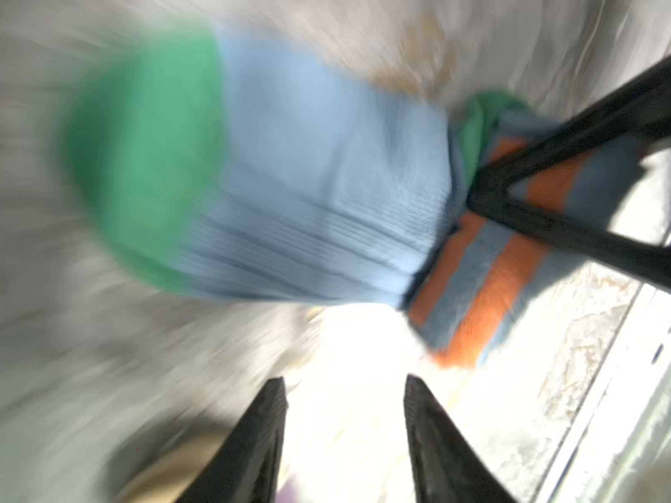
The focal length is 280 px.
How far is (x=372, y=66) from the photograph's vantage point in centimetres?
11.9

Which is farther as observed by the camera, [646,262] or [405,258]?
[405,258]

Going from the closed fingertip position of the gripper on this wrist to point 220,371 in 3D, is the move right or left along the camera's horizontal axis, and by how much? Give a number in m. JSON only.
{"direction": "left", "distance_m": 0.059}

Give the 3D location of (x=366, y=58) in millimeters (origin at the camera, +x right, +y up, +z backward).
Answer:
(13, 78, -117)

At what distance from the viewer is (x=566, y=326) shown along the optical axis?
0.18 metres

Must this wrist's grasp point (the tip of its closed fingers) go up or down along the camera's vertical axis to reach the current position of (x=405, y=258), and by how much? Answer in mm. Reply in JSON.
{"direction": "up", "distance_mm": 44}

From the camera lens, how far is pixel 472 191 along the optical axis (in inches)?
4.87

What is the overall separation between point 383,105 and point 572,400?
0.22 meters

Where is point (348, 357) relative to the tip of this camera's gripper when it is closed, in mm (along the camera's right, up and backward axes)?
(4, -6, -57)

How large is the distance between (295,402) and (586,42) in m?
0.23

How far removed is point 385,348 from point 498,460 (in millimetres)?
124

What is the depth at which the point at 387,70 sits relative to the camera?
120mm

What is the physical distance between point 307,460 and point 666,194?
261 millimetres

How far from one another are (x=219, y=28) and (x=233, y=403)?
157mm

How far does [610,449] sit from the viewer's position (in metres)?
0.21

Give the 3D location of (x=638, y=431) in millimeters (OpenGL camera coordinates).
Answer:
(225, -124, -207)

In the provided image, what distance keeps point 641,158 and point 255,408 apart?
136mm

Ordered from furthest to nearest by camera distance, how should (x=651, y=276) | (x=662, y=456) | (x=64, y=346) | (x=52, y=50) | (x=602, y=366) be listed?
(x=662, y=456), (x=602, y=366), (x=64, y=346), (x=52, y=50), (x=651, y=276)

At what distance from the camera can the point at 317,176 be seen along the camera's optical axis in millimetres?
118

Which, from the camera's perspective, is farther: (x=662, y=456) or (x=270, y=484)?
(x=662, y=456)

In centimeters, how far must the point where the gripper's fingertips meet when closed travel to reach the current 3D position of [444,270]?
6.4

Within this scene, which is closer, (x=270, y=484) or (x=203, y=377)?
(x=270, y=484)

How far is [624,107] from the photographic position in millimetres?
80

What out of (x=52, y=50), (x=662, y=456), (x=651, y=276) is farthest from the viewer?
(x=662, y=456)

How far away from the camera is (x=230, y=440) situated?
6.9cm

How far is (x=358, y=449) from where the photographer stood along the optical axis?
0.559ft

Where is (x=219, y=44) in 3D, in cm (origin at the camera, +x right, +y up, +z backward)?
(-4.4, 7.3, -10.5)
